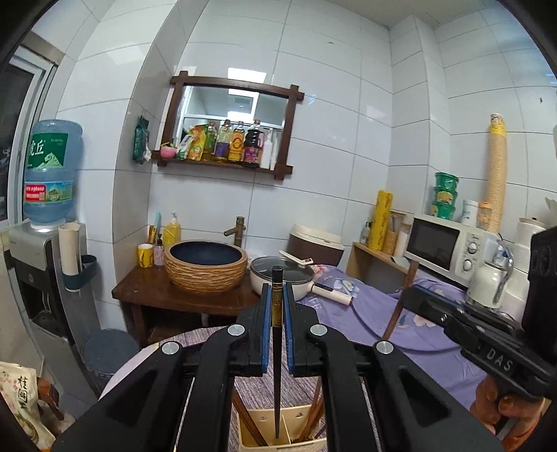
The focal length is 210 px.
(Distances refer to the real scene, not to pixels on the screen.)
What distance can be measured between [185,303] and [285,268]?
1.471 feet

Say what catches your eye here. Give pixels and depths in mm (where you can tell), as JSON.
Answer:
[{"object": "black chopstick", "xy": [277, 365]}, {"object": "water dispenser", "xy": [45, 243]}, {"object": "basin", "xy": [205, 266], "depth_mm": 768}, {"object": "beige utensil holder", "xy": [259, 421]}, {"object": "purple floral cloth", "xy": [371, 314], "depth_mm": 790}, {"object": "microwave", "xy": [446, 243], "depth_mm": 743}]

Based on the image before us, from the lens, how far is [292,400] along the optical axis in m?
0.393

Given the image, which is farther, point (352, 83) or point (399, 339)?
point (352, 83)

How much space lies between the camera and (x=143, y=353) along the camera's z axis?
42.4 centimetres

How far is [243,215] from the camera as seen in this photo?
1.177 metres

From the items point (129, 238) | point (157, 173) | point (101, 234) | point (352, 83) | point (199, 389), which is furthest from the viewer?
point (352, 83)

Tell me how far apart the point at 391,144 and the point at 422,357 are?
1.326 meters

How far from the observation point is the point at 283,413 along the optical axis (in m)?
0.244

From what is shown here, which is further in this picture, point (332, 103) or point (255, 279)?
point (332, 103)

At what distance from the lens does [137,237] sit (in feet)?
3.067

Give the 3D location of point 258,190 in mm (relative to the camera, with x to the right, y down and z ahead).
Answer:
(-109, -242, 1165)

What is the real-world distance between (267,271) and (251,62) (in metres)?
1.192

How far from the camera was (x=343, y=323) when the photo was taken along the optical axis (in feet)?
2.610

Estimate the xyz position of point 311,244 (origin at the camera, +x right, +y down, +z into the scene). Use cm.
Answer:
(16.1, 5.0, 103.0)

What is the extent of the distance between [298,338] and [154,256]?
1.113 meters

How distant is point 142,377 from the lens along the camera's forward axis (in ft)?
0.156

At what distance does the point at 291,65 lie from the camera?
1015 mm
